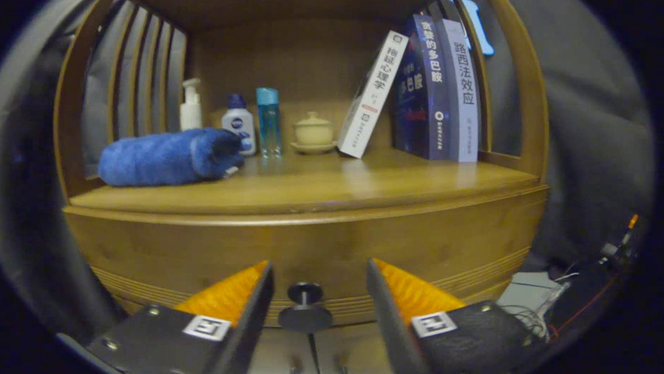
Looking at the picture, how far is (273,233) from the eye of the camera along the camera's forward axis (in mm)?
152

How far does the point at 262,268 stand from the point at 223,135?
0.191 meters

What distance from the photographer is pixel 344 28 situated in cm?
42.2

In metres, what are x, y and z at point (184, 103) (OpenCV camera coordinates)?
(-0.309, -0.200, 0.388)

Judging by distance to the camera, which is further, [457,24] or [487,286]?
[457,24]

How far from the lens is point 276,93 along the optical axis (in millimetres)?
382

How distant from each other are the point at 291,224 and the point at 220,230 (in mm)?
52

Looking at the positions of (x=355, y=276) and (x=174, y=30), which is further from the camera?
(x=174, y=30)

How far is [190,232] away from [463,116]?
0.343 m

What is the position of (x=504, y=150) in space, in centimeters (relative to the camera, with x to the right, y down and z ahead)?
(63.3, -14.4, 66.6)

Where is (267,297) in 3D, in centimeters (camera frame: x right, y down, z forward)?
(-3.6, 7.4, 11.7)

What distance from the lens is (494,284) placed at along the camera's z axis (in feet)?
0.634

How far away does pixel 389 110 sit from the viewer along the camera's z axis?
1.541 ft

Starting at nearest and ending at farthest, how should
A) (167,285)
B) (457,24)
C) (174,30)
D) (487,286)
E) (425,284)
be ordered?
(425,284) → (167,285) → (487,286) → (457,24) → (174,30)

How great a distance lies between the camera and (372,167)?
0.910 ft

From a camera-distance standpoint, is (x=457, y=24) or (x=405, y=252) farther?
(x=457, y=24)

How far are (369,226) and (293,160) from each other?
0.213 metres

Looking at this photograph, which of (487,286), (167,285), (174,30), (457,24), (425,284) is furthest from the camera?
(174,30)

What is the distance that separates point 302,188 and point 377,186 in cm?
6.4

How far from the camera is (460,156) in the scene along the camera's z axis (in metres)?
0.288

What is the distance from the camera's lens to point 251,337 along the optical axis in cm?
7.7

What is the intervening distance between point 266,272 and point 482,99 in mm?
350

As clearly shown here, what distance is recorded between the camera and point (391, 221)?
0.527 feet
